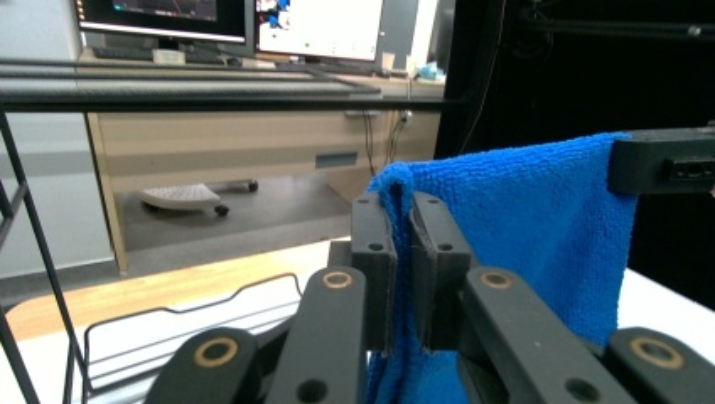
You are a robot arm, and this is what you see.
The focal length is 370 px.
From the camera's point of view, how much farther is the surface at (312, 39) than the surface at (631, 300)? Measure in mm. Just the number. 1179
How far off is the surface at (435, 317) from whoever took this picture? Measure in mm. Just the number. 77
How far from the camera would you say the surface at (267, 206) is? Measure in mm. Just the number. 1958
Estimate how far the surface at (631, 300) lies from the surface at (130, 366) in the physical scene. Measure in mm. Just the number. 615
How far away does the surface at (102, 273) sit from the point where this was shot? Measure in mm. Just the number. 1290
